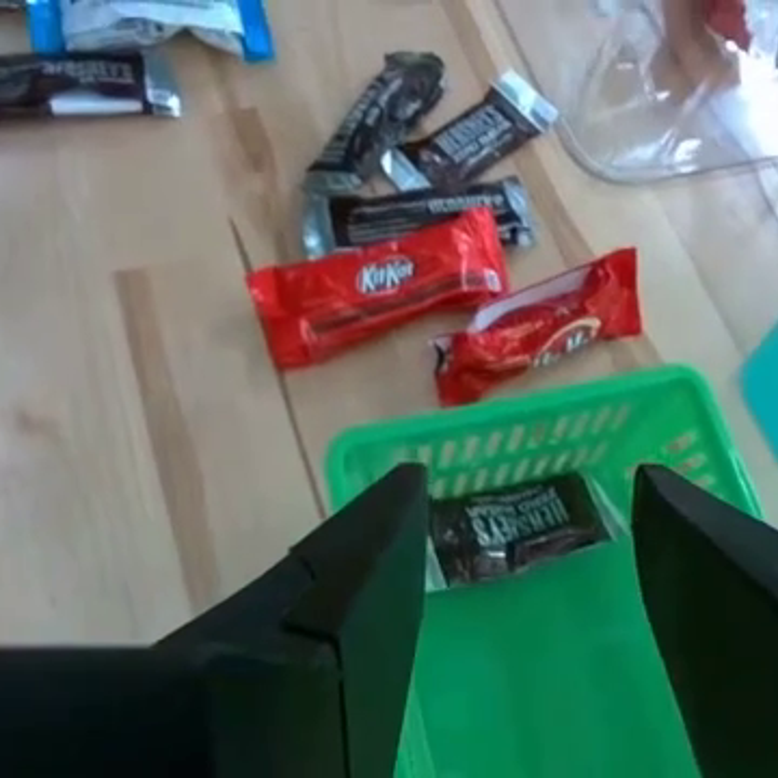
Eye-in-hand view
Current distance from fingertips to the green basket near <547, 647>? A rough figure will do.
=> Distance is 13 cm.
